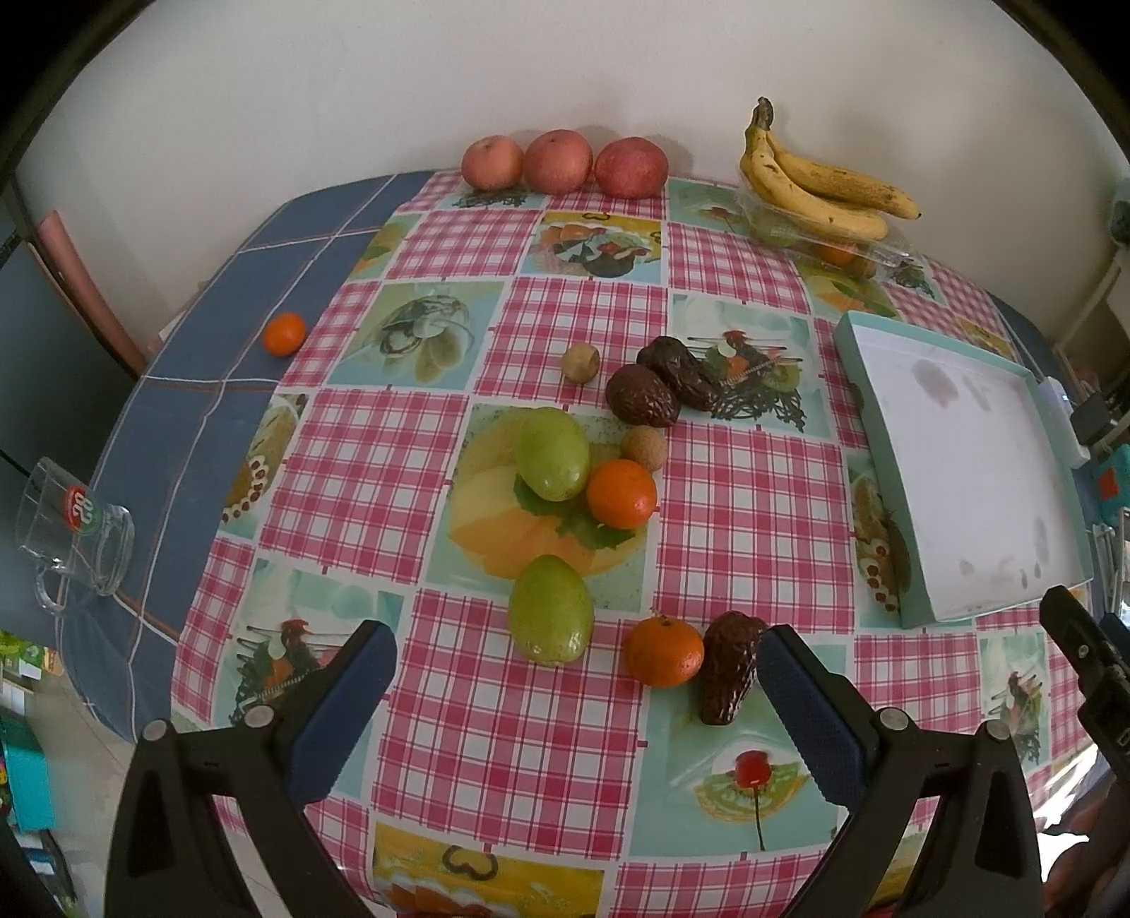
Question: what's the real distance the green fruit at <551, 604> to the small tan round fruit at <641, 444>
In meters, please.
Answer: 0.099 meters

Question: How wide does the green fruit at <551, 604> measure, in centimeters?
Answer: 3.7 centimeters

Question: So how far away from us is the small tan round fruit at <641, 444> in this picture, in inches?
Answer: 9.1 inches

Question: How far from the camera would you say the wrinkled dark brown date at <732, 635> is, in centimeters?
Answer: 18.3 centimeters

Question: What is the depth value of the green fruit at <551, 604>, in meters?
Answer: 0.182 meters

